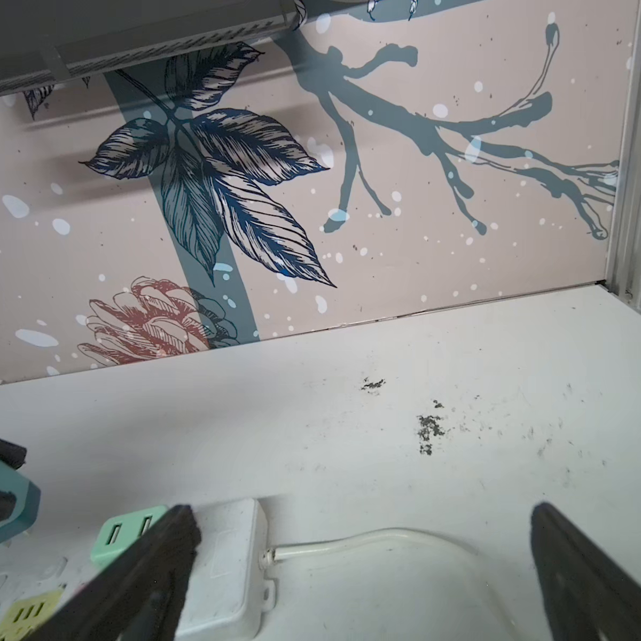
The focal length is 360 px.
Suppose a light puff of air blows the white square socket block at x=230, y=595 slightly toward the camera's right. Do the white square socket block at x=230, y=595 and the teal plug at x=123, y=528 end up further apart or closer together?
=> further apart
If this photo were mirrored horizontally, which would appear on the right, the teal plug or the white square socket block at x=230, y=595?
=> the teal plug
